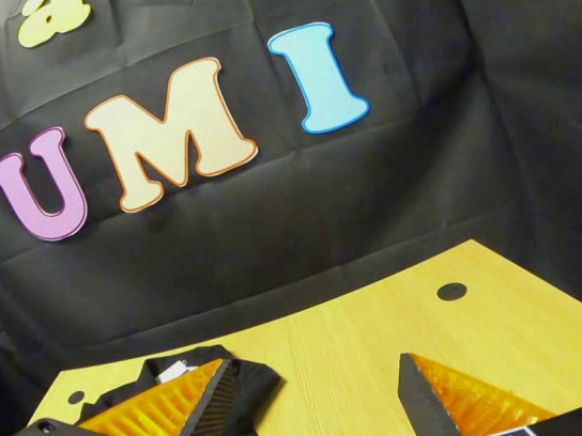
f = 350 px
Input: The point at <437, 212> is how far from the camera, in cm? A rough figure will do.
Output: 88 centimeters
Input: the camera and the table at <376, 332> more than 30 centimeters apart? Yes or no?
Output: yes
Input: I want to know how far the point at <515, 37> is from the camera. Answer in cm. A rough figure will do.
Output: 63 centimeters
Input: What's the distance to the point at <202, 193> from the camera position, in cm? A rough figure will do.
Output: 81 centimeters
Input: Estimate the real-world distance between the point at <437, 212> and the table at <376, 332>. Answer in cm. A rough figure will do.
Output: 49 centimeters
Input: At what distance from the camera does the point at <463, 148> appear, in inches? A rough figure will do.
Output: 33 inches
